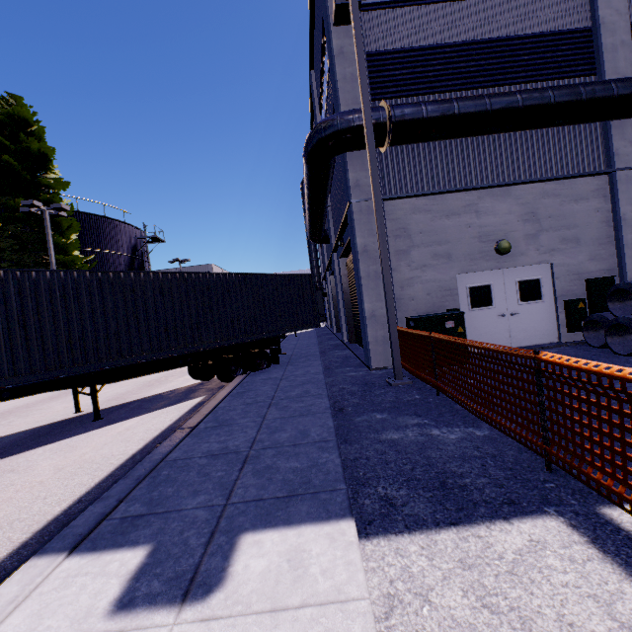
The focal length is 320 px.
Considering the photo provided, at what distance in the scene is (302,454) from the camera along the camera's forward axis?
4141 millimetres

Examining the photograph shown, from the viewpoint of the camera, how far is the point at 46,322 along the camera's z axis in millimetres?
6988

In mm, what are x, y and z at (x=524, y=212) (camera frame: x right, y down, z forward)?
(6413, -3169, 9703)

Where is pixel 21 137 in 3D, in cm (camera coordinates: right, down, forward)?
(-1813, -1096, 1944)

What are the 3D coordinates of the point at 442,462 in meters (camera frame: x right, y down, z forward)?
(1.52, 1.76, 3.79)

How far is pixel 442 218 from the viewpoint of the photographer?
967 centimetres

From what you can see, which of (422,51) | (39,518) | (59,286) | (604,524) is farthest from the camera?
(422,51)

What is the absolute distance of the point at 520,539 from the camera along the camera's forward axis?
250 cm

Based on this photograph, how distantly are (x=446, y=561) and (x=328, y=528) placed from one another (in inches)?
36.7

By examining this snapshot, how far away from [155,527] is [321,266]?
3132 centimetres

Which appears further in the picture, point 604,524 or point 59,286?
point 59,286

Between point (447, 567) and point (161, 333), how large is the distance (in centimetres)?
853

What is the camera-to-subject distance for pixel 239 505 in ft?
10.5

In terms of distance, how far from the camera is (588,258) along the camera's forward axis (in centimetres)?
975

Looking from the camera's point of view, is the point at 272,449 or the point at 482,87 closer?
the point at 272,449

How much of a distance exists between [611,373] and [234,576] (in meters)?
3.25

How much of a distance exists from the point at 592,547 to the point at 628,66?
13747mm

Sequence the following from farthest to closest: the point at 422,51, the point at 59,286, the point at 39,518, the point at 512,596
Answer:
1. the point at 422,51
2. the point at 59,286
3. the point at 39,518
4. the point at 512,596

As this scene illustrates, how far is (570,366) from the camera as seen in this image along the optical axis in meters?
2.86

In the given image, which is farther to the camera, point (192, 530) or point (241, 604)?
point (192, 530)

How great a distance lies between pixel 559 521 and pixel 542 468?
90 cm

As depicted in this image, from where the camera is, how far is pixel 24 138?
19594 mm

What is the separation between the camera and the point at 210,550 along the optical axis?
2598 mm
